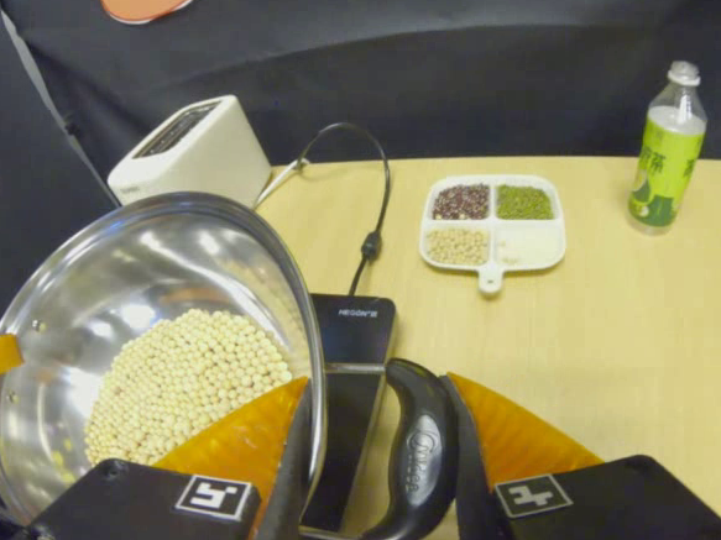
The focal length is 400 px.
| the small tray at pixel (523, 247) width (real) | 166 mm |
| depth of the small tray at pixel (523, 247) | 403 mm |
